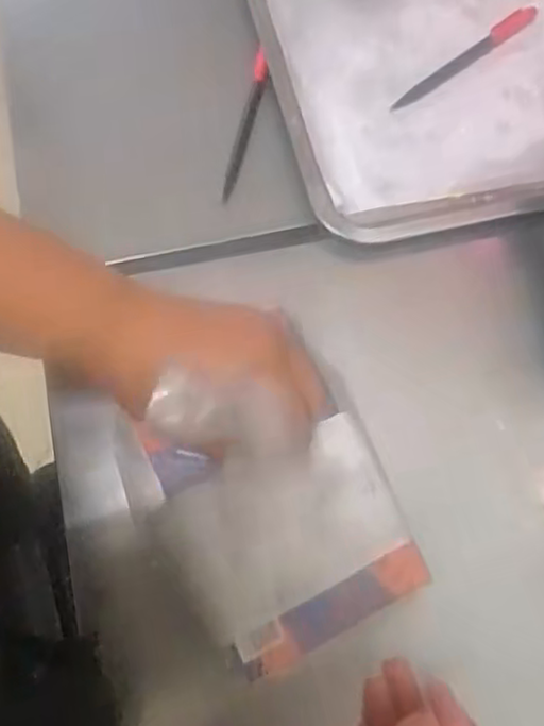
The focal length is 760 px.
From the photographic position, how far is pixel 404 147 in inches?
21.69

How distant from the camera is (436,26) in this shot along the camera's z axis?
57.2 cm

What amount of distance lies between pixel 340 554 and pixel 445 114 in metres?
0.335

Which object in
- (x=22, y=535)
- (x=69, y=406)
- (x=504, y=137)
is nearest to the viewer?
(x=22, y=535)

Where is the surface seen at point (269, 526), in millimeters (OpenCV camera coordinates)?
(-2, 87, 420)

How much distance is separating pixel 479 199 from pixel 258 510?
27.6 cm

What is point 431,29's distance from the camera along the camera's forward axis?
571mm

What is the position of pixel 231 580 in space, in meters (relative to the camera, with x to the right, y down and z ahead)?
(-0.022, 0.113, 0.414)

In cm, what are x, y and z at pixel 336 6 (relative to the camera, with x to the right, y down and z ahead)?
(5.2, -28.4, 57.6)

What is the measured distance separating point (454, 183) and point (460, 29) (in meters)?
0.135

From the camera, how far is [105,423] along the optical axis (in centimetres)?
50.5

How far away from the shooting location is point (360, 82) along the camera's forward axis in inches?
22.11

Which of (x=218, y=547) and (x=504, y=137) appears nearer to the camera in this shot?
(x=218, y=547)

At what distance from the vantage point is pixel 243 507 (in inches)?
16.63

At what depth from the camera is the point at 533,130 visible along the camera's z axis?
553 millimetres

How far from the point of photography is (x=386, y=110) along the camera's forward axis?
0.559 meters

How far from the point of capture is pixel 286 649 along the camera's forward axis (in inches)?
16.17

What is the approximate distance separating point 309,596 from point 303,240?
0.774 feet

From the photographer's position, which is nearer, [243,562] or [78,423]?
[243,562]

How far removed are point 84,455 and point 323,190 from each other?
245 millimetres

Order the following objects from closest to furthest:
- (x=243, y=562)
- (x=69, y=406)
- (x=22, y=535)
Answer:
(x=22, y=535) < (x=243, y=562) < (x=69, y=406)

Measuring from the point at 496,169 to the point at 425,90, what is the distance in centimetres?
8.4
